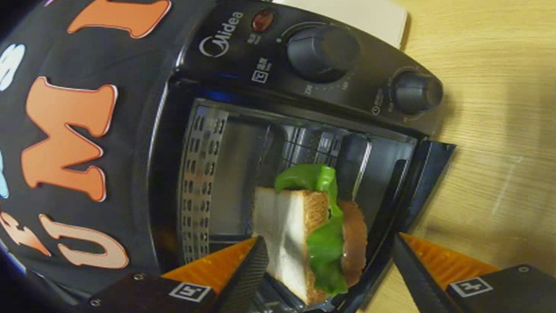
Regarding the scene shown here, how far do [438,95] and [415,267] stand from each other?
120 millimetres

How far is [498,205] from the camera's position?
0.106 metres

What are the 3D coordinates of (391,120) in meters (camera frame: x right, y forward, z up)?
(0.069, 0.137, 0.026)

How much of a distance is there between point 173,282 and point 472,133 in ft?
0.694

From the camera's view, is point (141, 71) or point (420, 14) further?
point (141, 71)

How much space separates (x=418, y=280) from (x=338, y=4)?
253 mm

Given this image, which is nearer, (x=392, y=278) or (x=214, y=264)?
(x=214, y=264)

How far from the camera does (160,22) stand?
1.861 ft

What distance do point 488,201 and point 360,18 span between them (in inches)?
8.59

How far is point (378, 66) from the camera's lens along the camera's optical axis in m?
0.126

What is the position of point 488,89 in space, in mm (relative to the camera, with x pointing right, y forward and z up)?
(154, 125, 59)

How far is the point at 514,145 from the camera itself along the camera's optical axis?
102 millimetres

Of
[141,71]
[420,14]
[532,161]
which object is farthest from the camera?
[141,71]

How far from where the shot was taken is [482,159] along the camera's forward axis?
12.5 cm

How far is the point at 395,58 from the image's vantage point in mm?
130

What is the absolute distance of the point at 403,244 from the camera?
0.393ft

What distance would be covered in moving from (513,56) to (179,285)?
10.43 inches

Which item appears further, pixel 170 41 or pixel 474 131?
pixel 170 41

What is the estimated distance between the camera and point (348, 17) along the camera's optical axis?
18.9 cm

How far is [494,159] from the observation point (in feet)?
0.382

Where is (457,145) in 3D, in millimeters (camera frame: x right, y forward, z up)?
(133, 146, 9)

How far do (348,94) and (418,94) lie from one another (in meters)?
0.045

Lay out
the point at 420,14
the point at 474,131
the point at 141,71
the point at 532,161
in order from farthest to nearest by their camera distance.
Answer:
the point at 141,71, the point at 420,14, the point at 474,131, the point at 532,161
